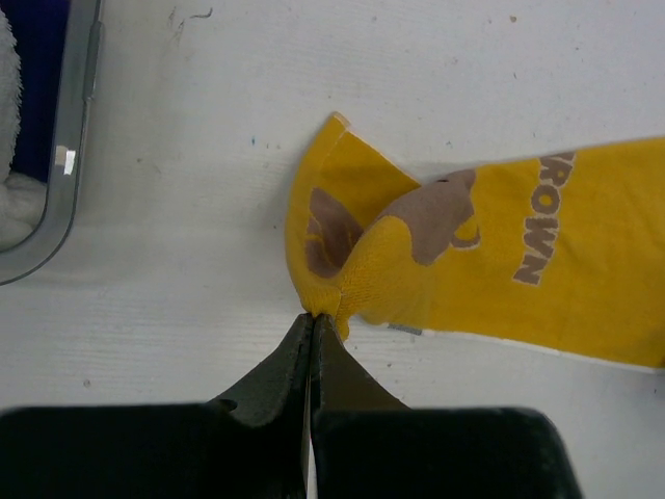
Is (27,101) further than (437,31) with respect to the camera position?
No

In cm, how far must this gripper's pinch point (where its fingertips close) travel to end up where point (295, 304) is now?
16.0

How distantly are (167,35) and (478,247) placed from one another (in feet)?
0.91

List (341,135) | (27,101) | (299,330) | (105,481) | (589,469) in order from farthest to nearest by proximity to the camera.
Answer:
(589,469) → (341,135) → (27,101) → (299,330) → (105,481)

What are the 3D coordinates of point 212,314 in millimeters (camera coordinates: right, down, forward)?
(-91, 44, 289)

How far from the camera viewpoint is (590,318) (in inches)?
14.94

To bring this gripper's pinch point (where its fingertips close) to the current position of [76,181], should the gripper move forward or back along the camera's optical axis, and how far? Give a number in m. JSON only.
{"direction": "forward", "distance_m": 0.035}

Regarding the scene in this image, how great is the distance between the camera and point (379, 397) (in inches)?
3.04

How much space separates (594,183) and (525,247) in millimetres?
100

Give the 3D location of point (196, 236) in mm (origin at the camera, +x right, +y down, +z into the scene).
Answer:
(-100, -11, 283)

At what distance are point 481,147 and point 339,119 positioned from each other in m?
0.13

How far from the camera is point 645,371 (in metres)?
0.41

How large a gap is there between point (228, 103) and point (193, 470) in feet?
0.95

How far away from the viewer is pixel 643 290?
1.298ft

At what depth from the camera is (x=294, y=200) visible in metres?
0.30

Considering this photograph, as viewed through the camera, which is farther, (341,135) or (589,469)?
(589,469)

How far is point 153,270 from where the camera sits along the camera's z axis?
27.7 cm

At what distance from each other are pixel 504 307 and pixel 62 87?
1.116ft

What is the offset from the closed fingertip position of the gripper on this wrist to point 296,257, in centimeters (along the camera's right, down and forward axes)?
(-2.2, -2.1, 14.3)

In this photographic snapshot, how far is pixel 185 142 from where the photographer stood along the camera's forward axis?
0.28 meters

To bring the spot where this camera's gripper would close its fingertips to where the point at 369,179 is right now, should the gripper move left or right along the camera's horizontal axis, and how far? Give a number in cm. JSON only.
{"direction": "right", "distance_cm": 3.1}

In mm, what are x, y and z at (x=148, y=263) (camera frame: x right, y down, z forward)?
(-131, 7, 276)

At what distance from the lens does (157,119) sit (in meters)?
0.27

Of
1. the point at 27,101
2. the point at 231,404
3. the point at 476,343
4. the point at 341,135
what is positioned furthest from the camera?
the point at 476,343

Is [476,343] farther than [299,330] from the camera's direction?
Yes

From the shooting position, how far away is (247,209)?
292mm

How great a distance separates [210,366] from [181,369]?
0.02 metres
